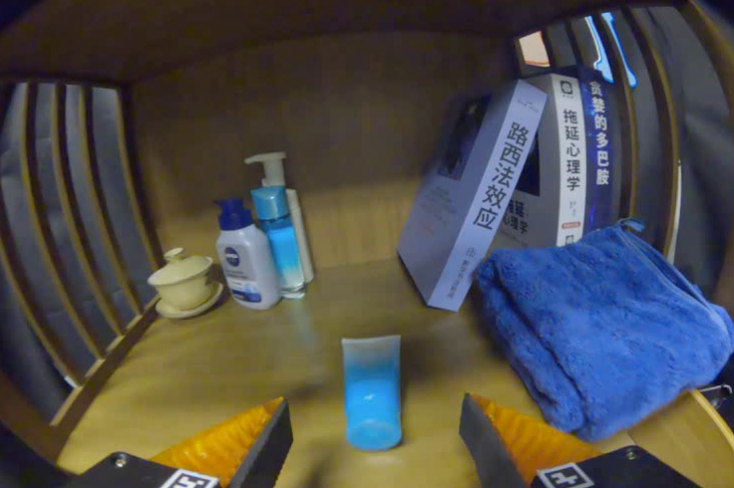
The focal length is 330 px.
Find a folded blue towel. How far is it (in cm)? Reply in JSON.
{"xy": [604, 327], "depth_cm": 15.7}
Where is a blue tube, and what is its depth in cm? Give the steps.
Pixel: (373, 390)
Endpoints: (344, 394), (401, 393)
Apparent size = √((401 - 344)² + (394 - 393)²) = 57 px
Real size ≈ 3.4 cm
Distance = focal length × real size / apparent size = 330 × 3.4 / 57 = 19.7 cm
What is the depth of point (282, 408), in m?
0.132
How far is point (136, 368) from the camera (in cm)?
24.7
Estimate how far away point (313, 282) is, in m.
0.398
